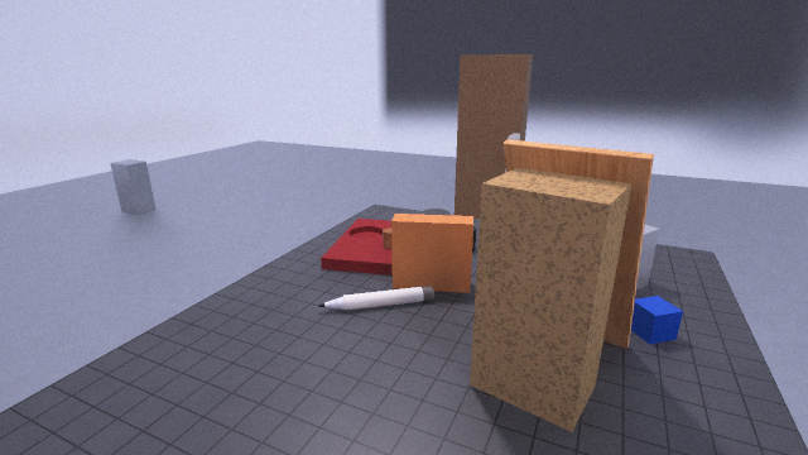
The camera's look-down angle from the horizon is 20 deg.
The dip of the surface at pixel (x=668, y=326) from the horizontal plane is 90 deg.
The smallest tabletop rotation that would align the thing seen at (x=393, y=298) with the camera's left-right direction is 13 deg.
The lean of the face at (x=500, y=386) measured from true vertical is 0 deg.
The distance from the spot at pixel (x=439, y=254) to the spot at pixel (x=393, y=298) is 0.071 meters.
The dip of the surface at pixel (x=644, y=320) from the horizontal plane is 90 deg.
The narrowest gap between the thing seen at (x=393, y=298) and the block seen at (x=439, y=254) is 0.012 meters.
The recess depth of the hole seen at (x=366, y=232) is 0.009 meters.
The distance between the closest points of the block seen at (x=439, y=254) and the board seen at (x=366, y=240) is 0.005 meters.
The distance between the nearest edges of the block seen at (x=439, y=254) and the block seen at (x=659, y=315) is 0.158 meters.
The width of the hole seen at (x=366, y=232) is 0.051 meters.
